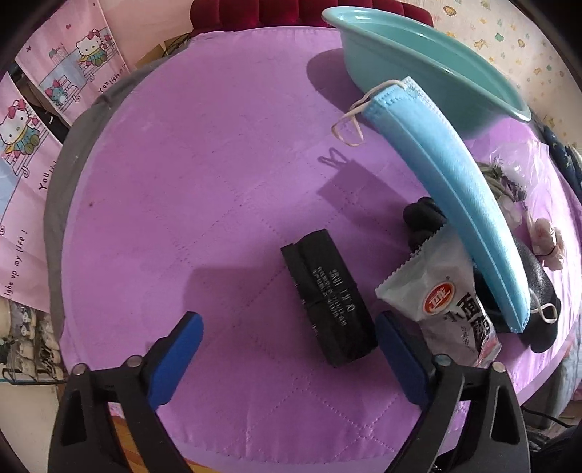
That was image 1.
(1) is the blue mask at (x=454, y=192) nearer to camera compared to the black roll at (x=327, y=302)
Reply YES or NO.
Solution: YES
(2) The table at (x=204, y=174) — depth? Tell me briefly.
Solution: 16.9 centimeters from the camera.
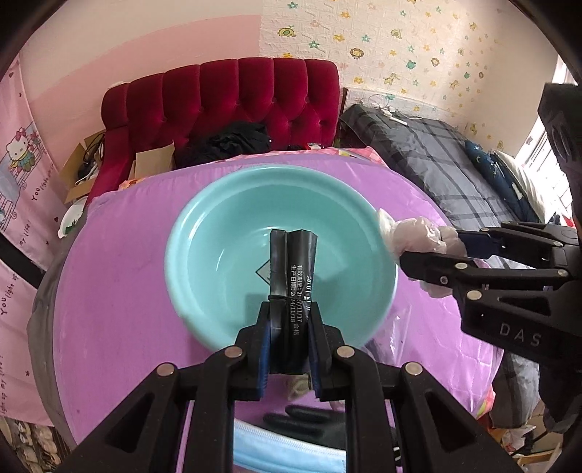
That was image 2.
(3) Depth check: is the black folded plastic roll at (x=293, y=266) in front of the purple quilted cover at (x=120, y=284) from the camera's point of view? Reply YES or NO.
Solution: YES
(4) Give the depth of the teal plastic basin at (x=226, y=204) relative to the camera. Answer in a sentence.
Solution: That's 30.5 centimeters.
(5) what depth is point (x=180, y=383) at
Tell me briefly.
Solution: Maybe 6.3 centimeters.
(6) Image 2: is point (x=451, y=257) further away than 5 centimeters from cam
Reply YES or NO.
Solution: YES
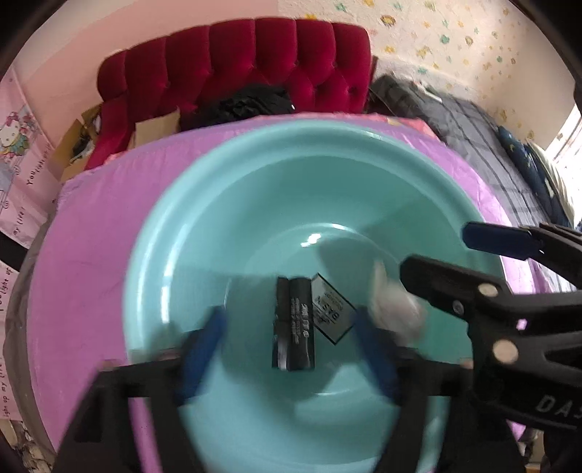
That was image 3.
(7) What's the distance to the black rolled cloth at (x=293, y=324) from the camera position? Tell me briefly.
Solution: 16.6 centimeters or so.
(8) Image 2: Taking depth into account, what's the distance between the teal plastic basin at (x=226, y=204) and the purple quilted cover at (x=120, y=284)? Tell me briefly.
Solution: Roughly 21.9 centimeters in a straight line.
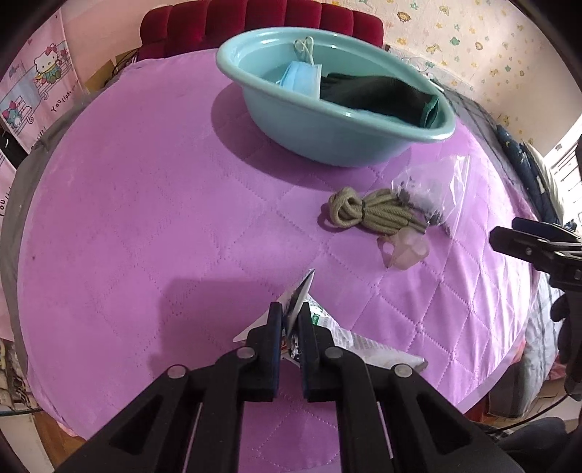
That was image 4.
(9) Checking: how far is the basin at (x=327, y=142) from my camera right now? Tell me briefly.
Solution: Roughly 17.1 centimeters from the viewpoint.
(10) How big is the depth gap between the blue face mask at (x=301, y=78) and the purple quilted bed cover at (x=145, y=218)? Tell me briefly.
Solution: Roughly 4.6 centimeters farther from the camera.
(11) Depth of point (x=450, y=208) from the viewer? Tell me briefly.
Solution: 17.1 centimeters from the camera.
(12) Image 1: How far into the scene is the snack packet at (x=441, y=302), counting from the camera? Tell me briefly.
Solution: Looks like 9.6 centimeters.
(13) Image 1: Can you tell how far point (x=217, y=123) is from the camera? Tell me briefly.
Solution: 18.8 centimeters or so.
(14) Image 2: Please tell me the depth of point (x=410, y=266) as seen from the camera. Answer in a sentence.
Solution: I'd estimate 12.8 centimeters.
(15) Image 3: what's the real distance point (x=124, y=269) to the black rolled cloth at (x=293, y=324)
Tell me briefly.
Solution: Close to 18.9 centimeters.
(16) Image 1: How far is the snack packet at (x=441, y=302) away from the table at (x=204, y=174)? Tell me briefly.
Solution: About 19.1 centimeters, straight-line.
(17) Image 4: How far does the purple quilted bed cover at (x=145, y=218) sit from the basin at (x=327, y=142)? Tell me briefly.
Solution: About 17.7 centimeters apart.
